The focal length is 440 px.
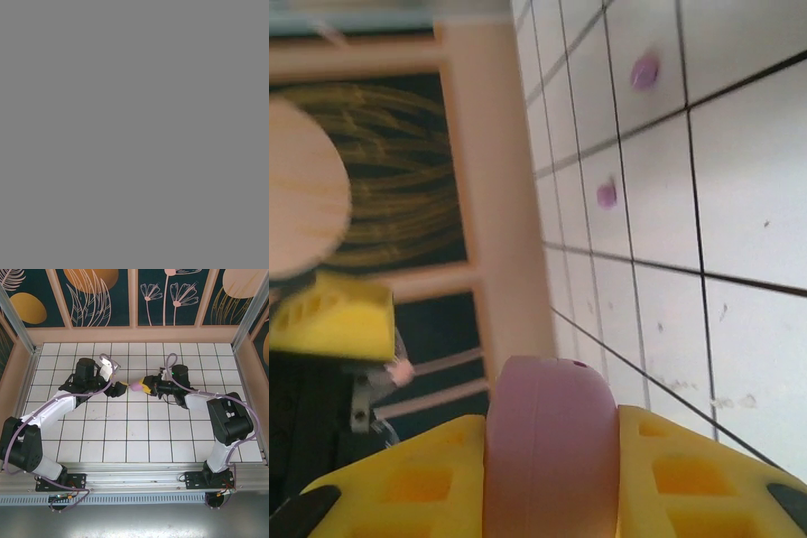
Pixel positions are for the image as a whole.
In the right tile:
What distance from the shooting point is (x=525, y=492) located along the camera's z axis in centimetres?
7.3

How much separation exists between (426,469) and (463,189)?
66.9 centimetres

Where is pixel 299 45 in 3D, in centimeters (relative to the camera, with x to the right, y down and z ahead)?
(-34.9, -32.8, 64.7)

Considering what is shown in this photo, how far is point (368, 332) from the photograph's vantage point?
0.192 meters

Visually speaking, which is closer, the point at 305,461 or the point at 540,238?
the point at 305,461

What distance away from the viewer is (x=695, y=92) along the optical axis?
0.823ft

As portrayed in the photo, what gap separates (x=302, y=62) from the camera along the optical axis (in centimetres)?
65.0

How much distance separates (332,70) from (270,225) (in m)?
0.250

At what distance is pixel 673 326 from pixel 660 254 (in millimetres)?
53

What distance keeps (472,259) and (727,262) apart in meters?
0.521

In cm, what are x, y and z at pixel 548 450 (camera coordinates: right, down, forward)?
(0.2, 3.1, 7.5)

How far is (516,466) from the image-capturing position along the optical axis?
0.242 feet

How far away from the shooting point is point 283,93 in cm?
64.8

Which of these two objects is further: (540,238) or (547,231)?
(540,238)

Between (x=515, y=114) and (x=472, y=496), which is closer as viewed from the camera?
(x=472, y=496)

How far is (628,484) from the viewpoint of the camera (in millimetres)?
63

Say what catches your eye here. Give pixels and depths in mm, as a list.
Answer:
- earbuds (644, 73): 286 mm

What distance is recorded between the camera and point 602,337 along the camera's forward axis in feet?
1.567
